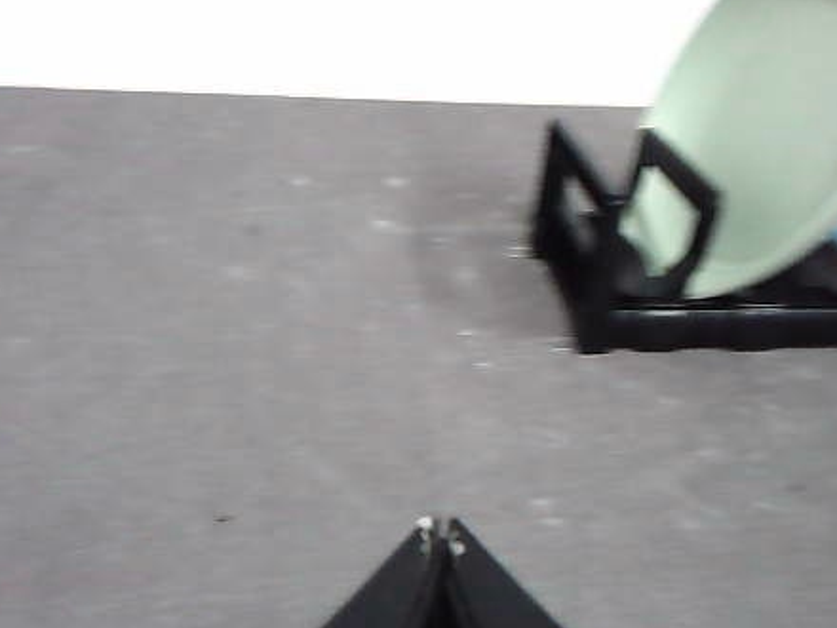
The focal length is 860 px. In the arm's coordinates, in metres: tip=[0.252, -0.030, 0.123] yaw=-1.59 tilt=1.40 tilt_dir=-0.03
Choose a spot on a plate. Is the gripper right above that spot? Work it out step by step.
Plate: at (792, 98)
Where the gripper would land: below the image
Offset right in the image ≈ 0.178 m
Offset up in the image ≈ 0.351 m
Image right, in the arm's axes = (cos(yaw), sin(yaw)) = (cos(-1.59), sin(-1.59)) = (-0.019, -1.000)
Image up, in the arm's axes = (-sin(yaw), cos(yaw)) = (1.000, -0.019)
Move = offset right × image right + offset up × image up = 0.178 × (-0.019, -1.000) + 0.351 × (1.000, -0.019) = (0.348, -0.185) m
Target = tip + move = (0.252, -0.030) + (0.348, -0.185) = (0.600, -0.215) m
Distance to move = √(0.348² + (-0.185)²) = 0.394 m
Lined up (within 0.02 m)? 0.394 ≥ 0.02, so no
